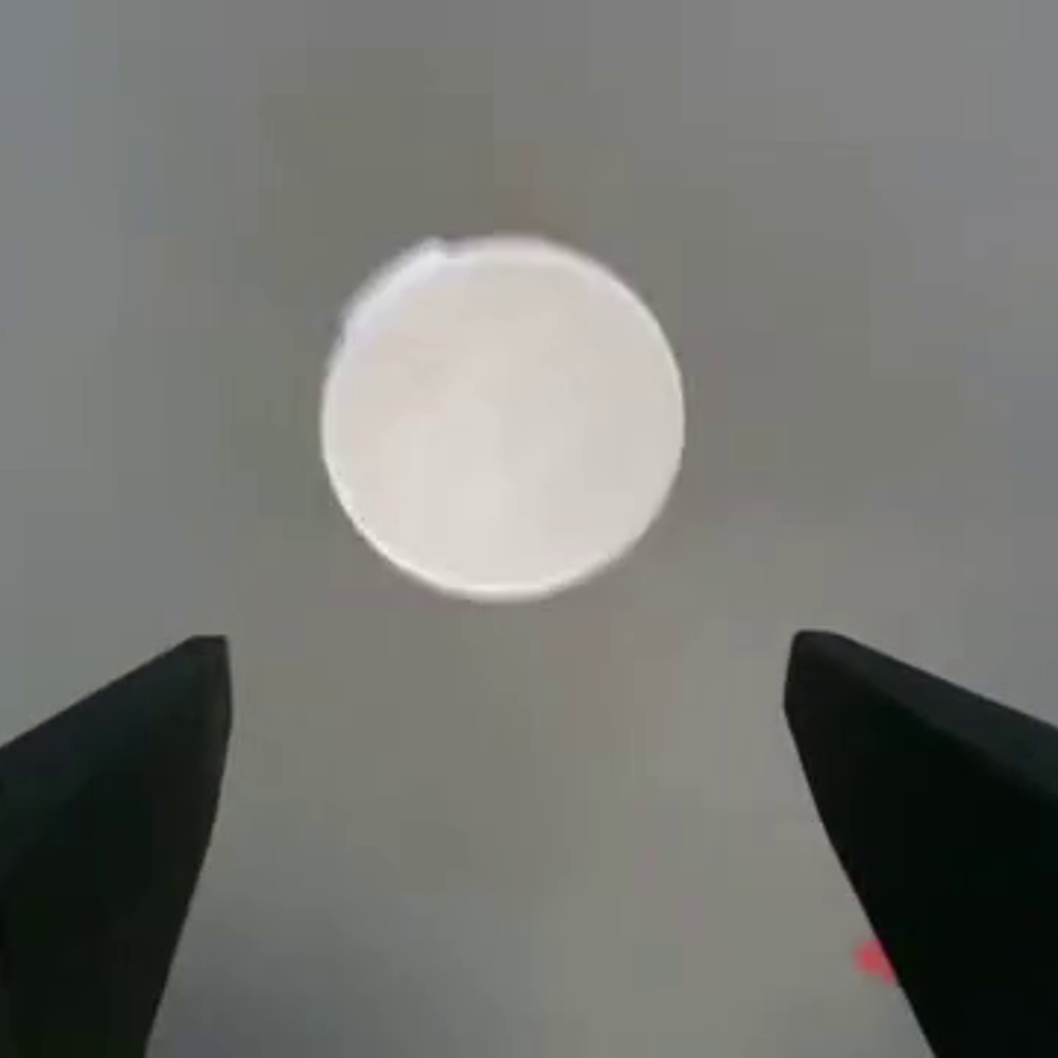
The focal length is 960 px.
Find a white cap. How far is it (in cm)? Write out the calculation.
Position in the image: (501, 386)
Endpoints: (502, 236), (502, 598)
Apparent size = 598 - 236 = 362 px
True size ≈ 4.0 cm
Distance from the camera = focal length * true size / apparent size = 960 * 4.0 / 362 = 10.6 cm
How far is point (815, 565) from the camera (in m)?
0.178
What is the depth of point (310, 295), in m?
0.170
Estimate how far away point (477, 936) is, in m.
0.213
